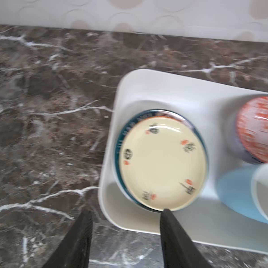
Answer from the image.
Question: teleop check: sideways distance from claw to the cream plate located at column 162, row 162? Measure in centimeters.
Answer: right by 7.1 centimeters

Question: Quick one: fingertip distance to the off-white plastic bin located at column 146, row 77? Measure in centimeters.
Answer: about 25.8 centimeters

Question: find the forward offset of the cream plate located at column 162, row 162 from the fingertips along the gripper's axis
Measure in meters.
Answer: about 0.164 meters

